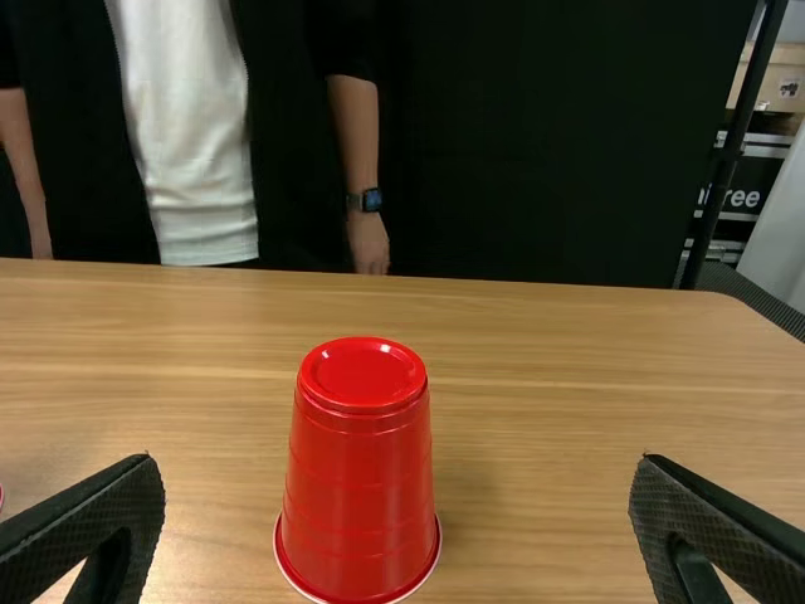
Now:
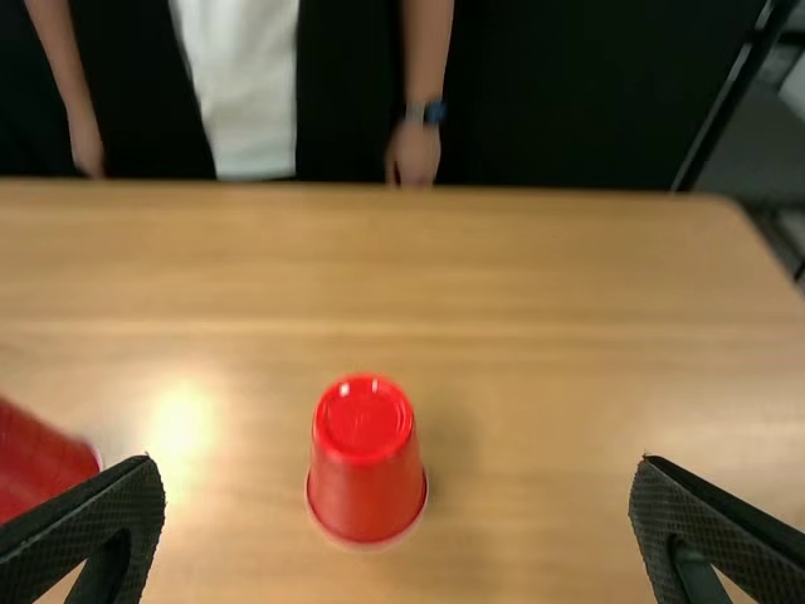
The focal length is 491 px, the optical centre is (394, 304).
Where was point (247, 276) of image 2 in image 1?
[229, 331]
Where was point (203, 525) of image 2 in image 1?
hidden
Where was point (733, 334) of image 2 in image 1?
[772, 392]
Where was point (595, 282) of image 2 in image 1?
[607, 347]
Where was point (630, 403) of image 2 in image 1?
[677, 451]
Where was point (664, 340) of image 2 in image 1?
[697, 395]
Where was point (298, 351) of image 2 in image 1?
[278, 395]
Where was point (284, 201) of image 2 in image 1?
[277, 280]
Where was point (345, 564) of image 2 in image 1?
out of view
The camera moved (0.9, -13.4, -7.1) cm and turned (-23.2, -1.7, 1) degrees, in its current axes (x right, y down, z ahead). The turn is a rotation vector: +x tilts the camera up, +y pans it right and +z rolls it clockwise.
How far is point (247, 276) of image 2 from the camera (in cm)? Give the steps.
In image 1: (229, 331)
Lens distortion: small
With the camera's turn undone = (229, 331) rotated by (23.2, 1.7, -1) degrees = (234, 129)
Shift in y = 129 - 276 = -147 px
Pixels from centre = 129 - 304 = -175 px
Depth = (focal length · move down - pixels from centre · move ahead) / shift = (491 · (-13.4) - (-175) · (-7.1)) / (-147) = (-6579.4 - 1242.5) / (-147) = -7821.9 / (-147) = 53.2 cm
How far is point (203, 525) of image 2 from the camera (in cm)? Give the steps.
In image 1: hidden, so can't triangulate
Depth ≈ 36.6 cm
